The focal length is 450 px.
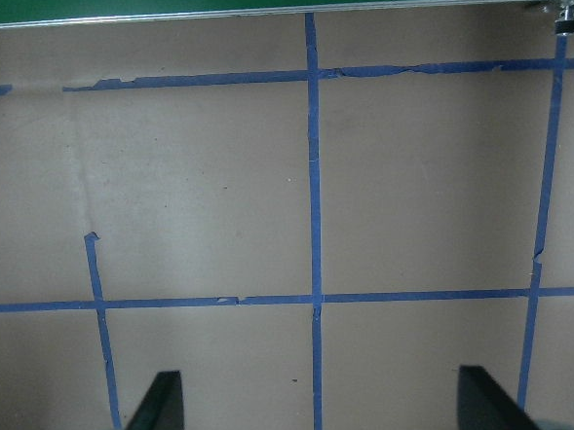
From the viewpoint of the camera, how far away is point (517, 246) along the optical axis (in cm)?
48.2

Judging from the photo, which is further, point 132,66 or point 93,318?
point 93,318

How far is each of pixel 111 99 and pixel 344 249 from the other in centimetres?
28.6

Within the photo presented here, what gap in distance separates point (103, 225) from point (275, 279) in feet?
0.640

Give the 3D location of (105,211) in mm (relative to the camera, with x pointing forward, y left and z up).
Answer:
(482, 194, 4)

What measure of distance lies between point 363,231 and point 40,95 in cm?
35.9

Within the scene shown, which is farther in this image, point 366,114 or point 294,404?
point 294,404

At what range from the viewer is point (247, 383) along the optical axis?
532 mm

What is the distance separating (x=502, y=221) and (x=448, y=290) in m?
0.093

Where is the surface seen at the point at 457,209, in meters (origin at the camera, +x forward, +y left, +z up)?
(0.473, -0.179, 0.006)

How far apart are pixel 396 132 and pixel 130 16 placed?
26.5cm

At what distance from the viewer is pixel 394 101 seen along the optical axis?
44.7cm

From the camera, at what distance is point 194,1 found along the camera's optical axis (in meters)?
0.359

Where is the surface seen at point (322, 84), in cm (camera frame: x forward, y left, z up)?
(44.4, -3.5, 12.9)

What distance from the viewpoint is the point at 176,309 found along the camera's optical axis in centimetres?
51.0

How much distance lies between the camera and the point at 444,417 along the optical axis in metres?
0.538

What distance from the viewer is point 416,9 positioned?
42.5 cm

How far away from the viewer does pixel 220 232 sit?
0.486m

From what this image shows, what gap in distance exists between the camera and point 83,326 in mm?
518

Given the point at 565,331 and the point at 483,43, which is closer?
the point at 483,43

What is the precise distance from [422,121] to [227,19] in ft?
0.704
